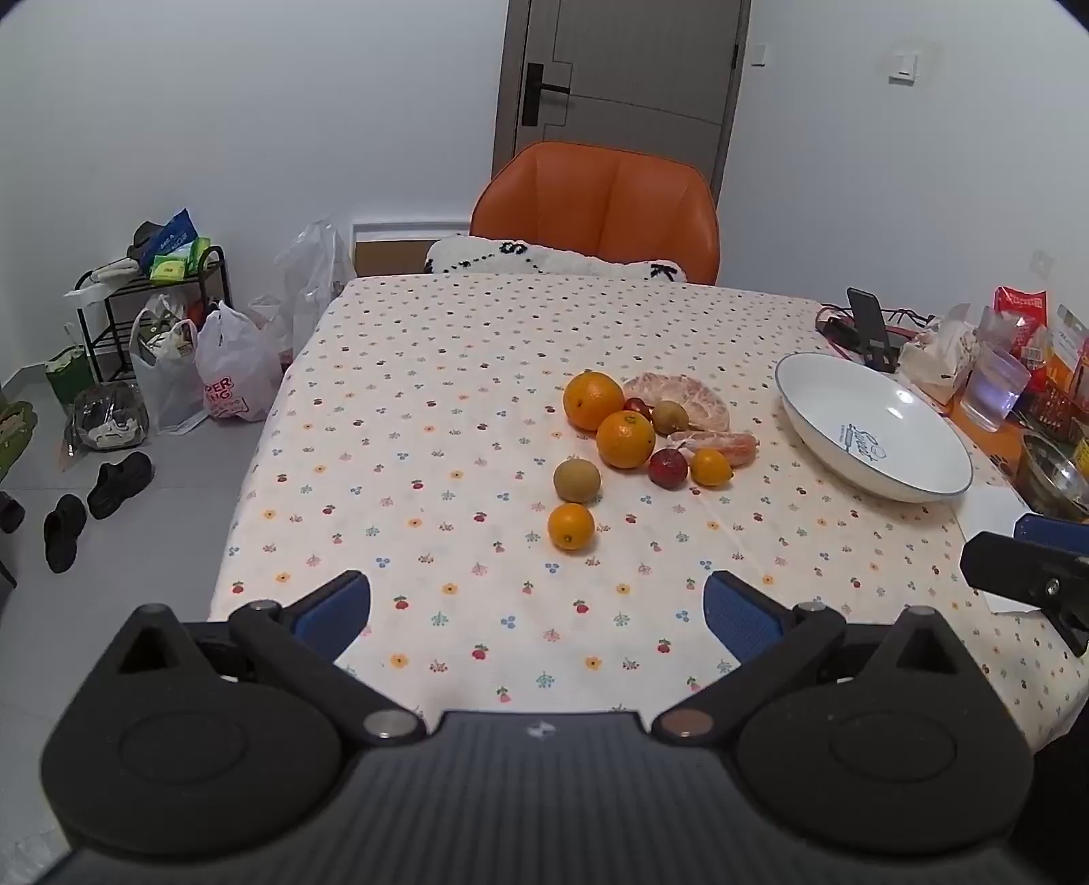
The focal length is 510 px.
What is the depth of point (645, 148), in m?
1.60
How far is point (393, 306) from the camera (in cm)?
51.2
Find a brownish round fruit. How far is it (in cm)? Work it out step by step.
Pixel: (577, 480)
Endpoints: (552, 477), (601, 483)
Apparent size = √((601 - 552)² + (483 - 477)²) = 49 px
Real size ≈ 2.9 cm
Depth = focal length × real size / apparent size = 510 × 2.9 / 49 = 30.2 cm
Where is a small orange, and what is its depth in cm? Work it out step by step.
Pixel: (570, 526)
Endpoints: (571, 503), (571, 553)
Apparent size = 553 - 503 = 50 px
Real size ≈ 2.7 cm
Depth = focal length × real size / apparent size = 510 × 2.7 / 50 = 27.5 cm
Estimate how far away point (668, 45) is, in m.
1.34
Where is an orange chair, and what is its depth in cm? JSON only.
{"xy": [596, 208], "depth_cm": 91.6}
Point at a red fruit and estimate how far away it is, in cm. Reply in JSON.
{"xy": [668, 468], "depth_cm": 31.6}
